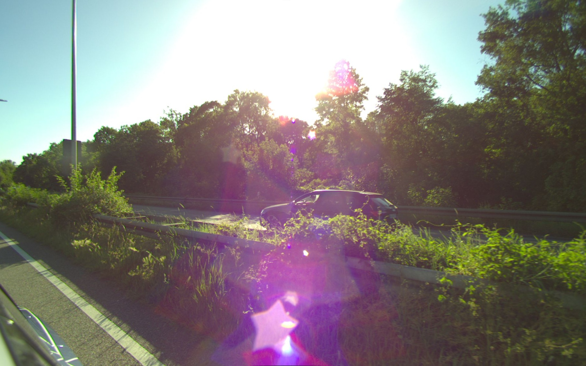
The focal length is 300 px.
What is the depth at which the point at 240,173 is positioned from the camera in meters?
28.5

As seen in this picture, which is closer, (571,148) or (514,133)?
(571,148)

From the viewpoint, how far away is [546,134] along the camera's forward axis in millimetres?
18549

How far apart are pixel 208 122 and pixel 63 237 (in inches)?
1836

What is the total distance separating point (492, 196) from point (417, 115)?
352 inches

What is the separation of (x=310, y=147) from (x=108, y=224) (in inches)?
2313

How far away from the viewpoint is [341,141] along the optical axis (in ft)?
132

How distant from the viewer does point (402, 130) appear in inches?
1070

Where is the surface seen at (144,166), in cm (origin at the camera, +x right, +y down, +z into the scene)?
(-2149, -225, 4534)

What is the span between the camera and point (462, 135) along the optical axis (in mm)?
25261

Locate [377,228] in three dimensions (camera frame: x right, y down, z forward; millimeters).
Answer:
(2310, 1186, 7923)

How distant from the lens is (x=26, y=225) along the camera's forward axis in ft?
34.5

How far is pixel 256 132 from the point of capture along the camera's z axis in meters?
56.1

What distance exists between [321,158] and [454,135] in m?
51.6

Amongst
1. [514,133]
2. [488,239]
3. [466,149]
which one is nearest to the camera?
[488,239]

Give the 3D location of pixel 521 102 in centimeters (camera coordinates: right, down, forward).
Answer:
(1612, -532, 2107)

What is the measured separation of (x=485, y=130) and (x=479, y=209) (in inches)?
653

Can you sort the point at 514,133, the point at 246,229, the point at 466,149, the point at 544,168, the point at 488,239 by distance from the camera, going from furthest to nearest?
1. the point at 466,149
2. the point at 514,133
3. the point at 544,168
4. the point at 246,229
5. the point at 488,239

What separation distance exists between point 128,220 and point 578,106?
26006 millimetres

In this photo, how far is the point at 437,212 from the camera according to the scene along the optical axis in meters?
7.20

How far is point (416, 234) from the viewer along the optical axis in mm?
7416

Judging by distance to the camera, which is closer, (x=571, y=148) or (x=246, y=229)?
(x=246, y=229)
